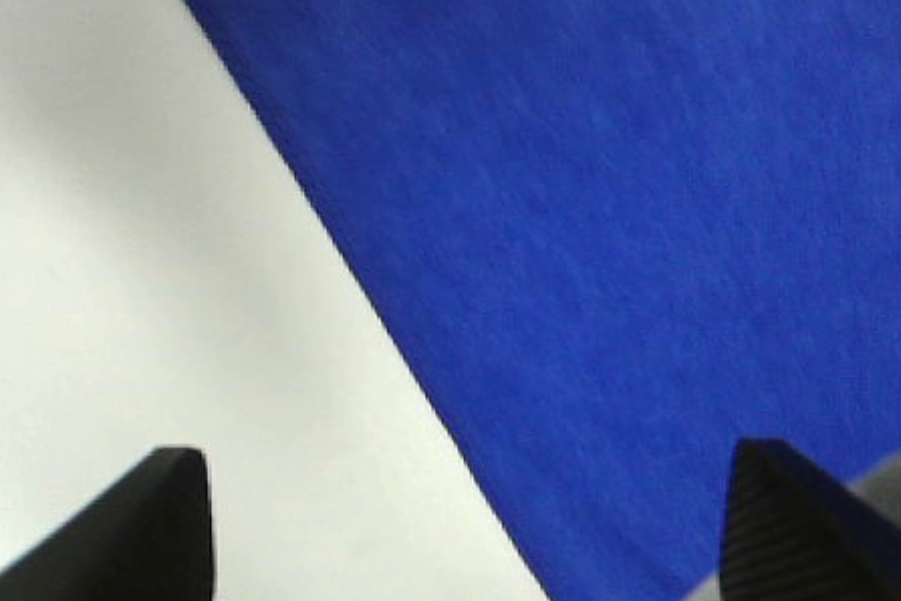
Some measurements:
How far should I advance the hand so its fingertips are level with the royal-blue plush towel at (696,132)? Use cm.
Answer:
15.2
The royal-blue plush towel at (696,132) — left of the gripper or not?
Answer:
no
